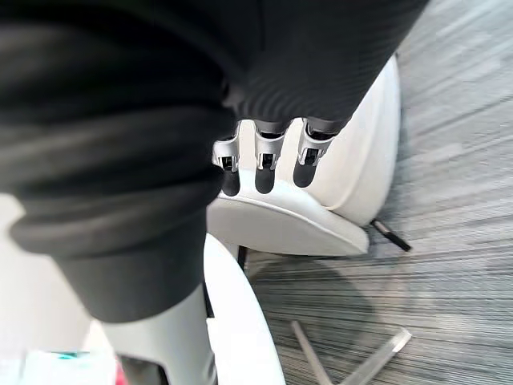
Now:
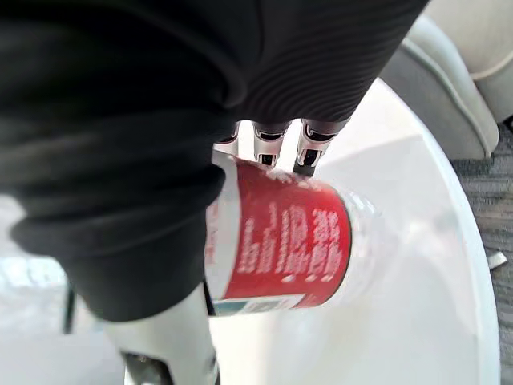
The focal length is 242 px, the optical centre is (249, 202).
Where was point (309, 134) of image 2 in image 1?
on the gripper
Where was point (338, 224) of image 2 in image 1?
out of view
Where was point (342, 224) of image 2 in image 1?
out of view
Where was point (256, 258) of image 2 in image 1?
out of view
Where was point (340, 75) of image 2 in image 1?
on the gripper
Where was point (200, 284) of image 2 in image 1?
on the gripper
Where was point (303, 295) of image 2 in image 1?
out of view
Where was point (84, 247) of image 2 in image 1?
on the gripper
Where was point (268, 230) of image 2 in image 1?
out of view
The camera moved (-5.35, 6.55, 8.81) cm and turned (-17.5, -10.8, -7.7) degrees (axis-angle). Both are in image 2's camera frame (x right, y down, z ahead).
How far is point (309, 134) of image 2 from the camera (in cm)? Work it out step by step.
Match in image 1: it moves with the camera, so can't triangulate
Estimated depth ≈ 10.8 cm
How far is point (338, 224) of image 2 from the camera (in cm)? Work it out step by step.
Match in image 1: out of view, so can't triangulate
Estimated depth ≈ 11.5 cm
